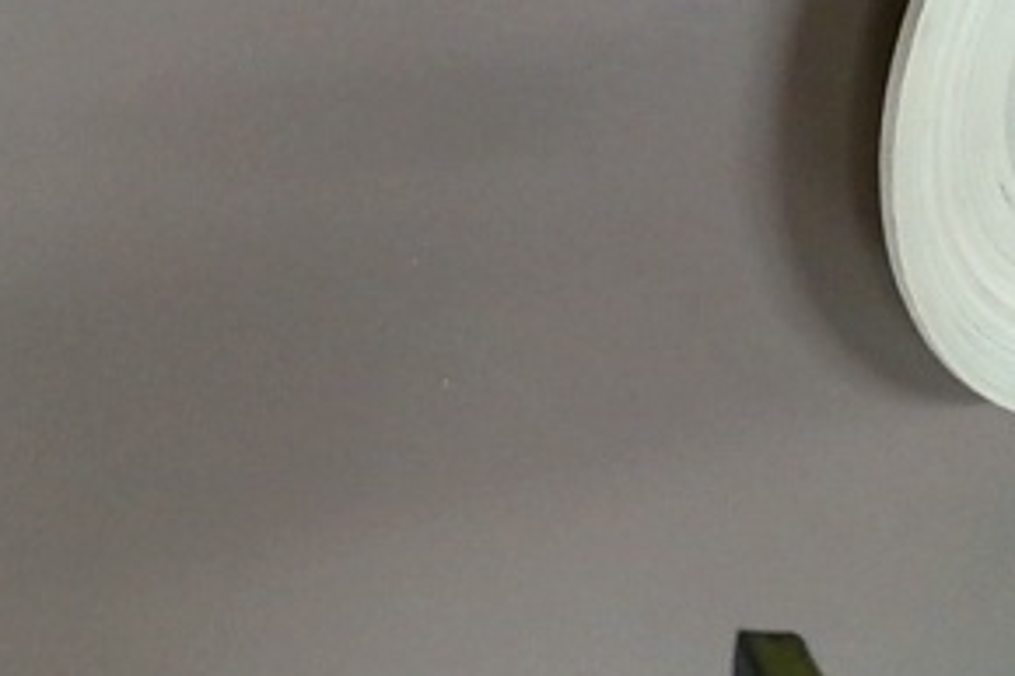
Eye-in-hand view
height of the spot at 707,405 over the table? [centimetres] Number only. 0.0
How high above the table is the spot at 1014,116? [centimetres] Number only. 1.8
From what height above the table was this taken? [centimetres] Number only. 44.1
